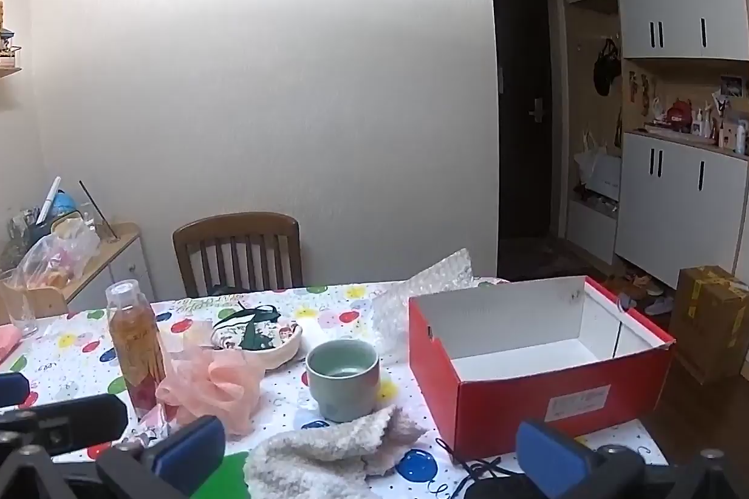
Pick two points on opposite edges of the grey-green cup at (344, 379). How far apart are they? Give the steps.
Actual size ~ 8.1 cm
Endpoints: (308, 384), (379, 376)
Apparent size = sqrt((379 - 308)**2 + (384 - 376)**2) = 71 px
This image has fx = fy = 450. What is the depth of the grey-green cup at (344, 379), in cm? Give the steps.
Distance = focal length * actual size / apparent size = 450 * 8.1 / 71 = 51.3 cm
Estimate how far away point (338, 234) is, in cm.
152.9
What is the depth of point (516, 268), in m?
2.850
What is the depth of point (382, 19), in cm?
123.3
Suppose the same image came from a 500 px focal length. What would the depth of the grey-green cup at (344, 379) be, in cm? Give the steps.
Distance = focal length * actual size / apparent size = 500 * 8.1 / 71 = 57.0 cm
